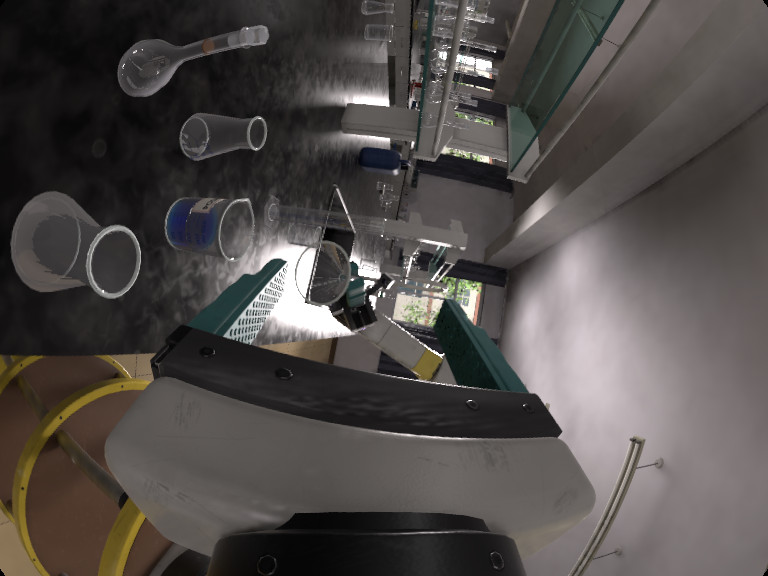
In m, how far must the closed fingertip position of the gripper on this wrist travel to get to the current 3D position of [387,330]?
0.44

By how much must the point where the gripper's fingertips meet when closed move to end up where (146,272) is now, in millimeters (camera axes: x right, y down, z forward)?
(-267, -24, 71)

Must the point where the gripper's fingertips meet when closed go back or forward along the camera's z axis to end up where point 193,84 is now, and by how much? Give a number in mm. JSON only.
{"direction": "forward", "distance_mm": 52}

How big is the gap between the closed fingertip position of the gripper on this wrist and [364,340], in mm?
5239

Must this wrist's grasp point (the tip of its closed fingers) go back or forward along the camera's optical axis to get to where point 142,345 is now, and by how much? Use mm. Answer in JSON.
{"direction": "forward", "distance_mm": 74}

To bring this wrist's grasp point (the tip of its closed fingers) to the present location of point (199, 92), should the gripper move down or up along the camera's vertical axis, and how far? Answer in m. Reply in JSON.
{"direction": "up", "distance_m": 0.256}

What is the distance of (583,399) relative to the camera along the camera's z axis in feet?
7.56

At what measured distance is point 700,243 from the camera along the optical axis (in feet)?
3.67

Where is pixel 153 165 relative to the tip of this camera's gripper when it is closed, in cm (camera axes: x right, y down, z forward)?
(-24.6, -14.3, 4.3)

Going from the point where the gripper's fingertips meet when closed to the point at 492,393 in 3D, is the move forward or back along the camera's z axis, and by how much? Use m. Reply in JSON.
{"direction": "back", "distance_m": 0.106}

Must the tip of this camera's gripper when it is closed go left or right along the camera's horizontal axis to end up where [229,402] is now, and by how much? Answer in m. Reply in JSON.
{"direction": "left", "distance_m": 0.019}

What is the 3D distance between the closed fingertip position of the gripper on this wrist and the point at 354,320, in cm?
29.3

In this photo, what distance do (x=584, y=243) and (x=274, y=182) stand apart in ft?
11.49

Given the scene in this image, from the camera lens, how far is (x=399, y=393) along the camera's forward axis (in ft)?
0.23

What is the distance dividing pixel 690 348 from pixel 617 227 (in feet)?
4.95

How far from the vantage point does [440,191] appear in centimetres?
570.2

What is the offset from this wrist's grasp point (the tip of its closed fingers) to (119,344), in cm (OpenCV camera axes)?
(-28.4, 5.8, 3.5)

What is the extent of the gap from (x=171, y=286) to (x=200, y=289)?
6.6 cm

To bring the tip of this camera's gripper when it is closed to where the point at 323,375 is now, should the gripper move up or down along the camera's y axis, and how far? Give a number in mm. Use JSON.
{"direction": "down", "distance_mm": 16}

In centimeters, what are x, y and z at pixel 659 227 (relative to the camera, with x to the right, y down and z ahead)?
(232.0, -50.9, 158.2)
